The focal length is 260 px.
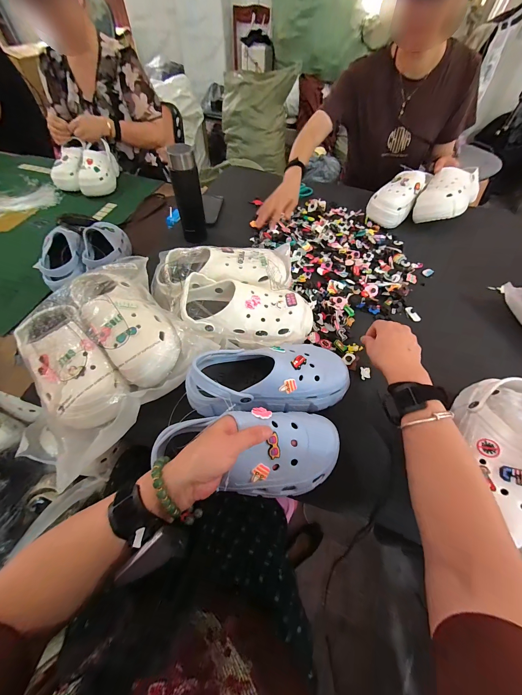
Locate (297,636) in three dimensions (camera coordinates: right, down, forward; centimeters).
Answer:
(5.7, 45.1, 39.8)

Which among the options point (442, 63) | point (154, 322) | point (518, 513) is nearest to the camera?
point (518, 513)

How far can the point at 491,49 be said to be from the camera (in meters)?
1.542

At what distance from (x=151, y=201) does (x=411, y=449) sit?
3.869 feet

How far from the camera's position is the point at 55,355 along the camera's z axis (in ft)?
1.244

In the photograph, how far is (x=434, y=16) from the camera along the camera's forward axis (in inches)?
25.33

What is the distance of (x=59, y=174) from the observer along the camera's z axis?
3.173ft

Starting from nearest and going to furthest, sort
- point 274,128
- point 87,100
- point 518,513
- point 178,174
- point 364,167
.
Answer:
point 518,513 < point 178,174 < point 364,167 < point 87,100 < point 274,128

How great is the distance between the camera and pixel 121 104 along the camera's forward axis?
40.85 inches

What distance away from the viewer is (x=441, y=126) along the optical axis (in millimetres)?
795

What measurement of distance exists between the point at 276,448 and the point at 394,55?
1078mm

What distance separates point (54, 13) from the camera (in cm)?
86.7

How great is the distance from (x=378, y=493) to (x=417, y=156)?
104.1 cm

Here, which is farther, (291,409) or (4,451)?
(4,451)

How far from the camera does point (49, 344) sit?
1.248 feet

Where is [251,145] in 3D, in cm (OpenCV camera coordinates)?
(-7.3, -158.6, 200.5)

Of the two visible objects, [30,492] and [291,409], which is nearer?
[291,409]

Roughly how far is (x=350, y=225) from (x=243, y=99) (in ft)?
5.752

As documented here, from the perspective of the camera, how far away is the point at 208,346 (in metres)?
0.460

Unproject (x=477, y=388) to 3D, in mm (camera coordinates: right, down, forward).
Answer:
(349, 66, 412)

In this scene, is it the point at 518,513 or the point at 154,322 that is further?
the point at 154,322

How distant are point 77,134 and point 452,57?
48.19 inches

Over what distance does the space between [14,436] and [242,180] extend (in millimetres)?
984
